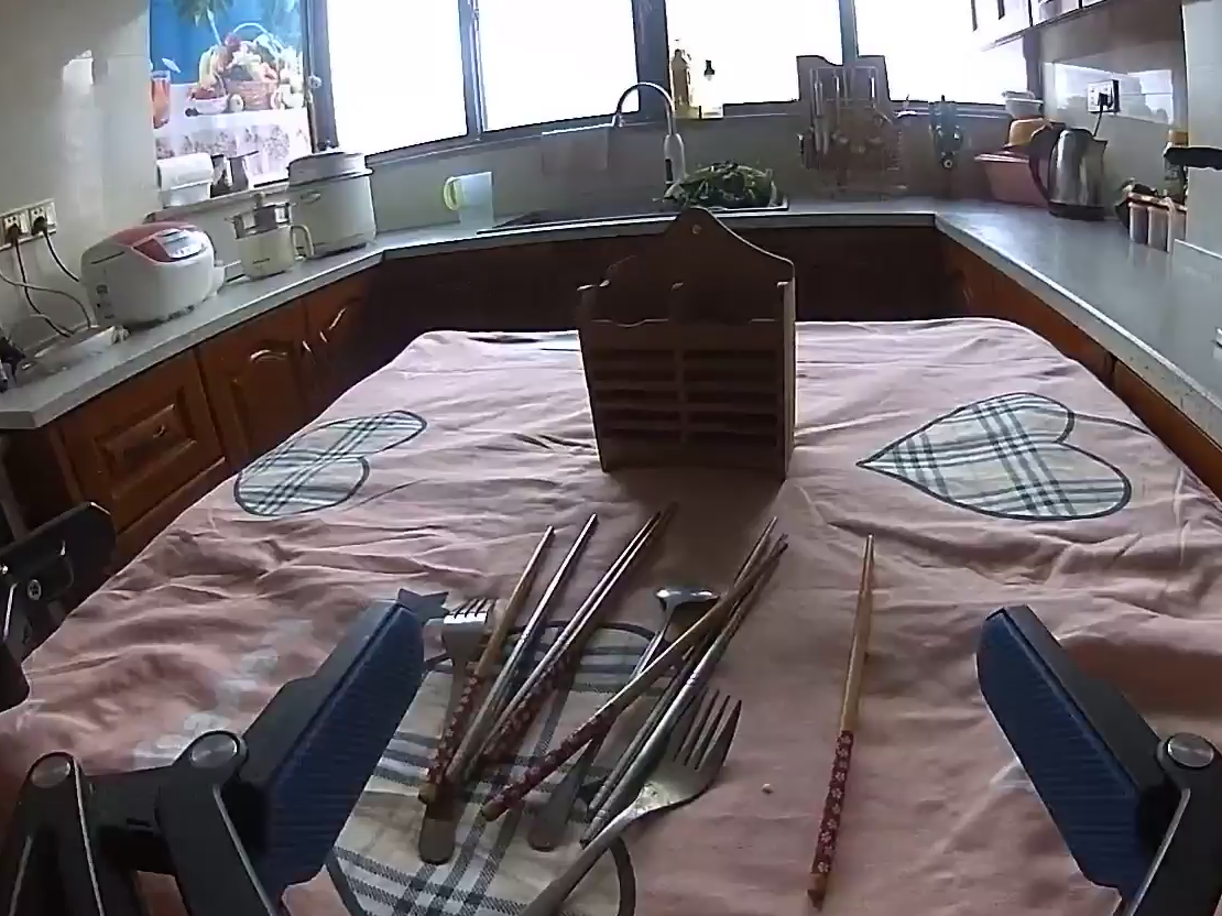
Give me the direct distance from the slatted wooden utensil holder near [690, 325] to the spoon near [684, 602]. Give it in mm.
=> 189
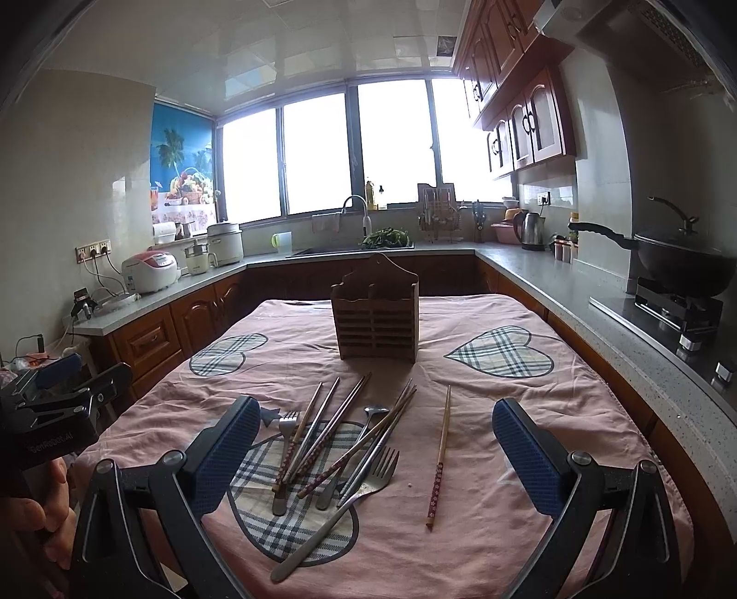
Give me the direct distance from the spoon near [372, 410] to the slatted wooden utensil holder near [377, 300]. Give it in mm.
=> 186
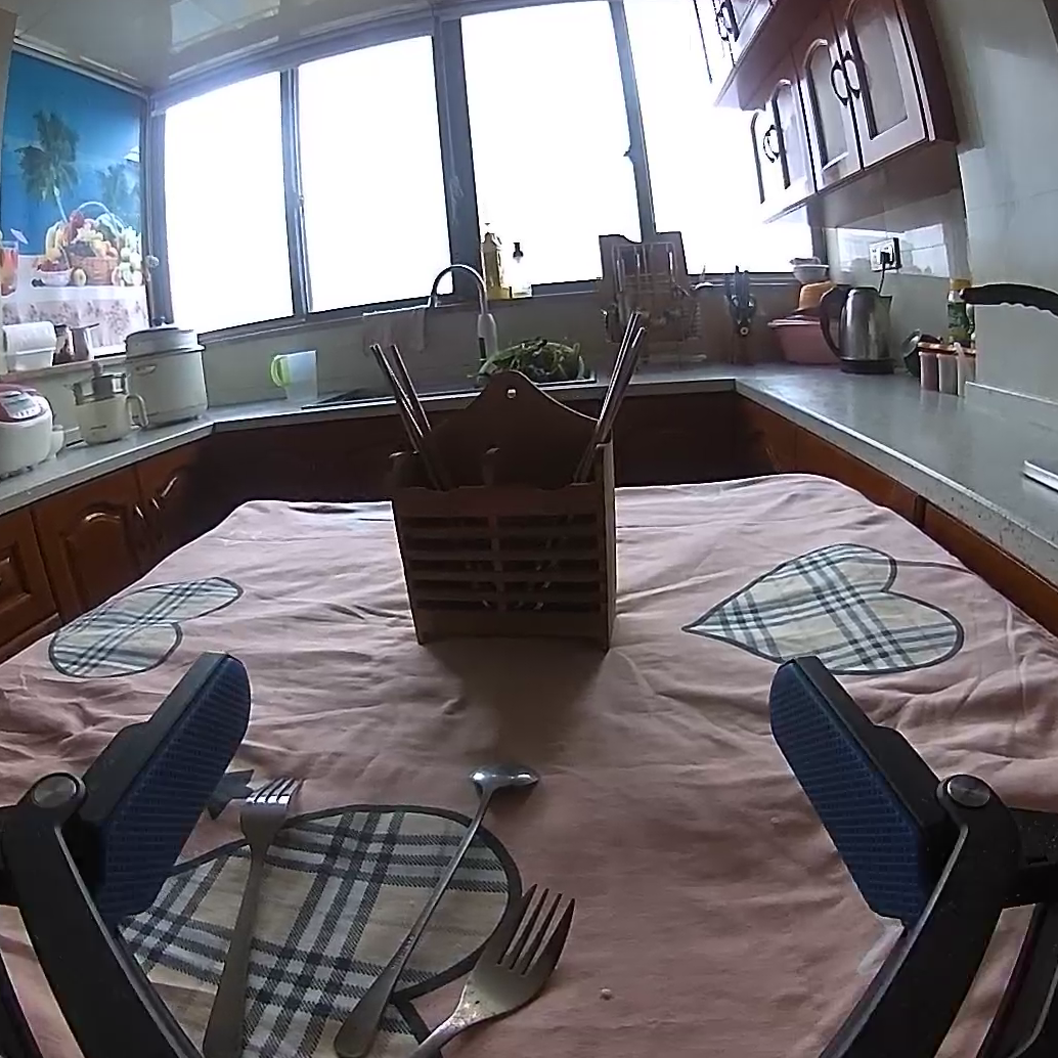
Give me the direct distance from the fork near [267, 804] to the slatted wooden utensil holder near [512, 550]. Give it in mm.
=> 225
